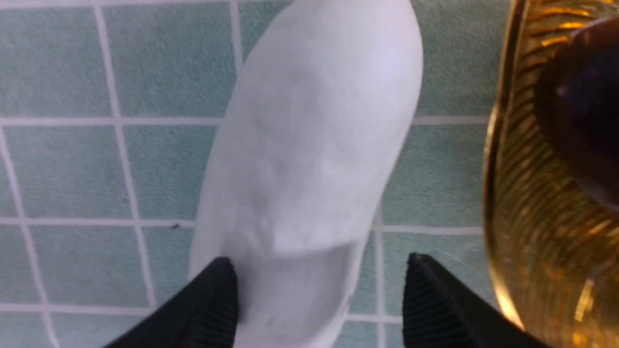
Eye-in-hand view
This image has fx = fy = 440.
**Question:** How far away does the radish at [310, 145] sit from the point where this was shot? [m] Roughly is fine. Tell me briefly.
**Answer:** Somewhere near 0.11 m.

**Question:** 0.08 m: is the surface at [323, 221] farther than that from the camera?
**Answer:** Yes.

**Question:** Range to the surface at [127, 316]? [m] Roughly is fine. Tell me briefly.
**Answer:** 0.18 m.

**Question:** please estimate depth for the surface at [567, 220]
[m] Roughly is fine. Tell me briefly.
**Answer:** Around 0.15 m.

